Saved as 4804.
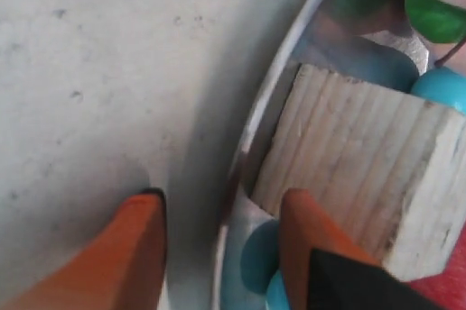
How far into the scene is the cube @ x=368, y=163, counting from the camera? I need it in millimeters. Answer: 123 millimeters
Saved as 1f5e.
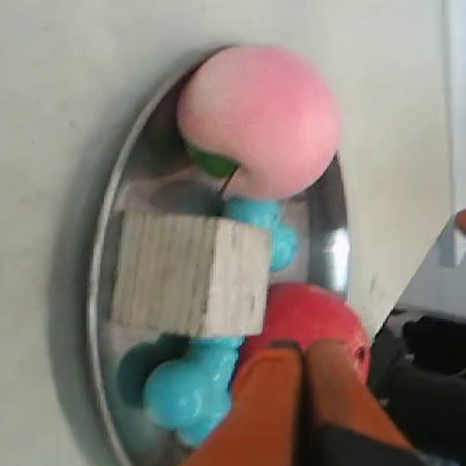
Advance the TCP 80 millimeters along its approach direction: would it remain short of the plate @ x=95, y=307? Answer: yes
